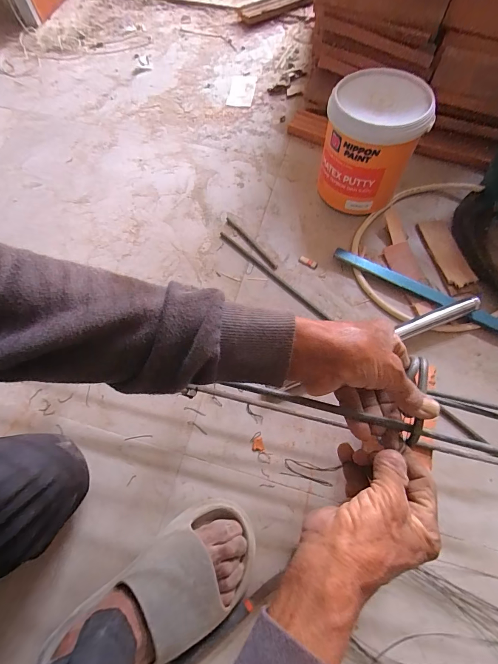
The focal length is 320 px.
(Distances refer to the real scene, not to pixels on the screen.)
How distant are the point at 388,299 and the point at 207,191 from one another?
1.328 feet

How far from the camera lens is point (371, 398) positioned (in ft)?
0.98

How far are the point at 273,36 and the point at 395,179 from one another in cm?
59.2

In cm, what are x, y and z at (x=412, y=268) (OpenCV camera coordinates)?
(28.7, -11.1, 55.9)

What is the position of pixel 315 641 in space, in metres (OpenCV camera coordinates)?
(0.041, 0.191, 0.197)

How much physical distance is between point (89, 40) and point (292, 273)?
2.791 feet

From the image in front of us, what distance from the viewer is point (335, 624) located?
198mm

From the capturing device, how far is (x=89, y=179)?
655 mm

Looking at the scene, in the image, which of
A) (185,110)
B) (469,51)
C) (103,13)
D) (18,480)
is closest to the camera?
(18,480)

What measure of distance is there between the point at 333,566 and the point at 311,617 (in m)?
0.03

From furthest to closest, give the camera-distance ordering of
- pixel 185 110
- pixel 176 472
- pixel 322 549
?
1. pixel 185 110
2. pixel 176 472
3. pixel 322 549

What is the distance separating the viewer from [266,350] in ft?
0.75

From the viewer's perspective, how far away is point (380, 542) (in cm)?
21.9

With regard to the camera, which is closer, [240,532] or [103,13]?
[240,532]

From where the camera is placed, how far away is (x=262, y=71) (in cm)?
77.9

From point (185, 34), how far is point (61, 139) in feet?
1.46

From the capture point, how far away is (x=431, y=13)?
561 millimetres

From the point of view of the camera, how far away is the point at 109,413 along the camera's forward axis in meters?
0.47

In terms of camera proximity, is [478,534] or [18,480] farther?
[478,534]

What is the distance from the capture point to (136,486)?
442mm

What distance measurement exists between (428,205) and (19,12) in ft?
3.74

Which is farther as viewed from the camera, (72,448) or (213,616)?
(72,448)

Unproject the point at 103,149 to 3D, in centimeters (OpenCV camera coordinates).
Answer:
(-31.4, -39.2, 68.6)
